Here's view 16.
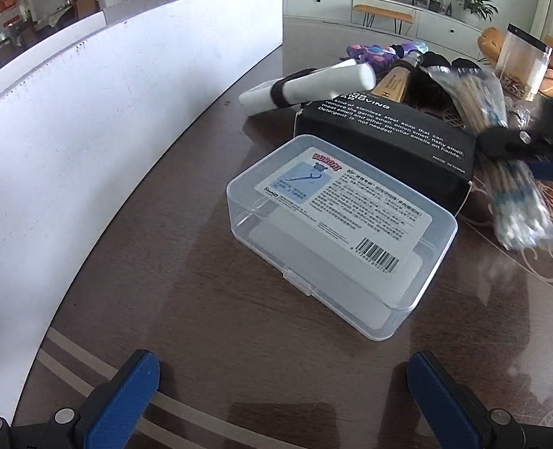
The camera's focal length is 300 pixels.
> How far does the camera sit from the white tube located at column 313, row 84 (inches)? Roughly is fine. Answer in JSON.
{"value_in": 7}
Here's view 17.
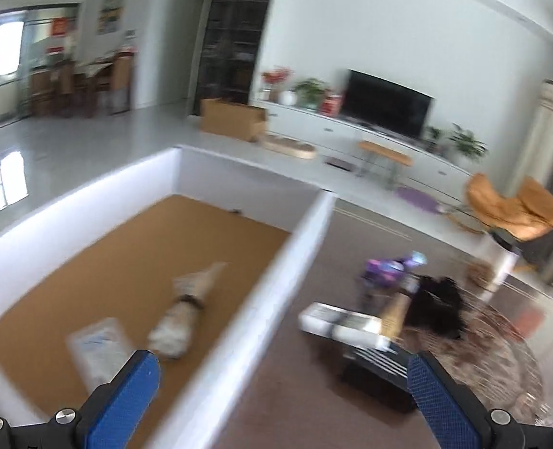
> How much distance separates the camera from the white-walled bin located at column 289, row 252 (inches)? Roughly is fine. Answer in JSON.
{"value_in": 12}
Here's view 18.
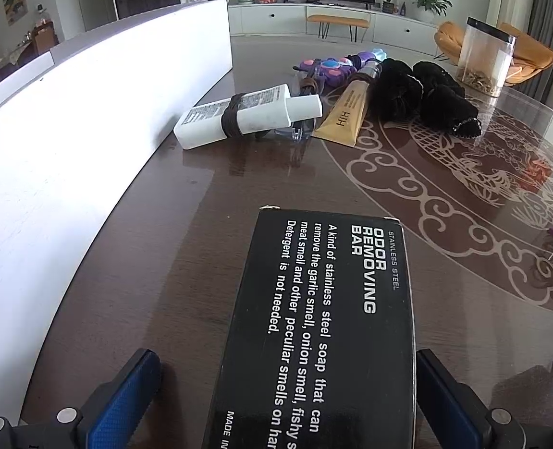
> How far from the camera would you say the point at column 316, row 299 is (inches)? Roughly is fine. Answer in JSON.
{"value_in": 4}
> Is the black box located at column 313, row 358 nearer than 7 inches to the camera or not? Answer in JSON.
{"value": true}
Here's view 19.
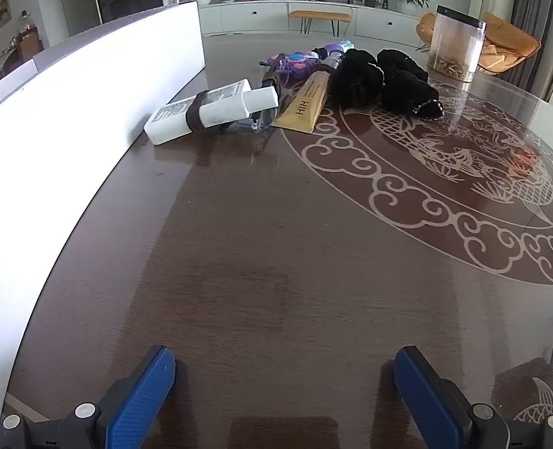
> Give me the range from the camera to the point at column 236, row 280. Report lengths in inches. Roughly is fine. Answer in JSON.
{"value_in": 6}
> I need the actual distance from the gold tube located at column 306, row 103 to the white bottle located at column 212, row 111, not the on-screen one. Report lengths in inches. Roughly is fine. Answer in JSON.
{"value_in": 3}
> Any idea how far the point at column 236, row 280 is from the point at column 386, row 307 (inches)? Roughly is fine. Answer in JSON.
{"value_in": 3}
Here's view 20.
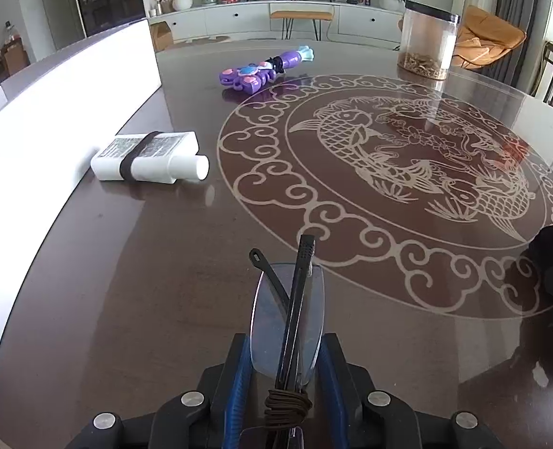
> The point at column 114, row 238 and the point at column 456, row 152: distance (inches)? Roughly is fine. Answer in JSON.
{"value_in": 11}
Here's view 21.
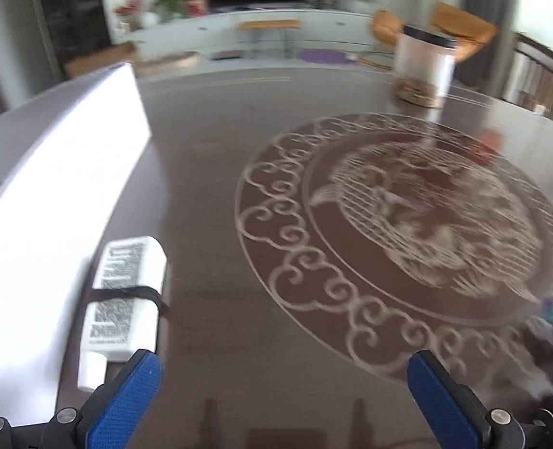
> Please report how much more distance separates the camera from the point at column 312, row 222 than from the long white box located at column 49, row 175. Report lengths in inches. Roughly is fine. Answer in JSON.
{"value_in": 3}
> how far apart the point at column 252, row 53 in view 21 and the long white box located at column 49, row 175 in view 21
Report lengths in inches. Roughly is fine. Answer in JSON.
{"value_in": 103}
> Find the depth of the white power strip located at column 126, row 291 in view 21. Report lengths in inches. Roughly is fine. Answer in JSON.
{"value_in": 7}
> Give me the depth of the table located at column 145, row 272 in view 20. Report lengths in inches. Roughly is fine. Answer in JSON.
{"value_in": 6}
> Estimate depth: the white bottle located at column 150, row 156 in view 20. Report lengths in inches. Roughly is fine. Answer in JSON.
{"value_in": 8}
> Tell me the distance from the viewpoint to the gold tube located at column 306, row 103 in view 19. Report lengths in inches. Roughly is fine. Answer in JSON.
{"value_in": 9}
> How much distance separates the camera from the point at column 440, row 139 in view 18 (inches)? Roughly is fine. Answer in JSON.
{"value_in": 9}
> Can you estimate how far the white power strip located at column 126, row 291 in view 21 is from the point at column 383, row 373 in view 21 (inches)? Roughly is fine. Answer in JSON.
{"value_in": 7}
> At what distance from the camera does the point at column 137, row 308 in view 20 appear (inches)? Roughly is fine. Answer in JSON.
{"value_in": 6}
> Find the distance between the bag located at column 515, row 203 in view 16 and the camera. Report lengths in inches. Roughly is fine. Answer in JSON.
{"value_in": 5}
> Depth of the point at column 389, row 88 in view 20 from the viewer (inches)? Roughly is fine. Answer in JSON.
{"value_in": 13}
